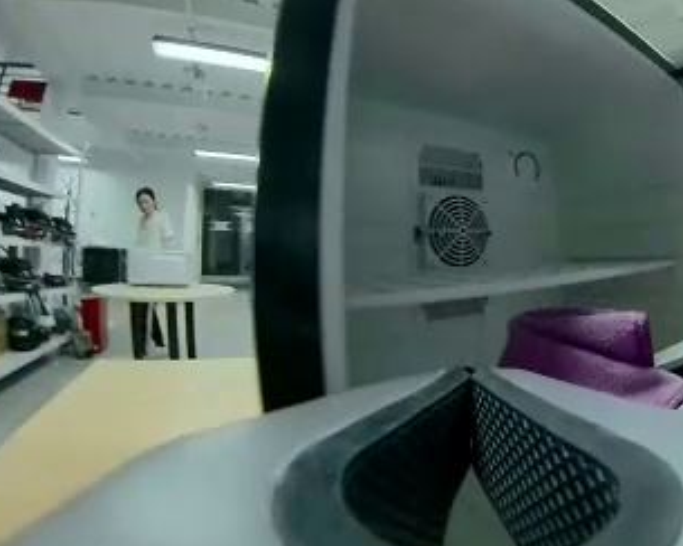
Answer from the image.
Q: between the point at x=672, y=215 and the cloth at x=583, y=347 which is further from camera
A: The more distant is the point at x=672, y=215.
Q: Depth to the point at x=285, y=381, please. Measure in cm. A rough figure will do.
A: Roughly 12 cm from the viewpoint.
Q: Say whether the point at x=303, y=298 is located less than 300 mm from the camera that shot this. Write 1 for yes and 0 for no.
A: 1
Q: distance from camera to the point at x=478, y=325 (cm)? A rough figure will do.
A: I'd say 38 cm.
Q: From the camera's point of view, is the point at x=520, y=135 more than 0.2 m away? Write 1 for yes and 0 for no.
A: 1
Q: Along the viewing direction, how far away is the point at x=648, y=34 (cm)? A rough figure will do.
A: The depth is 151 cm.
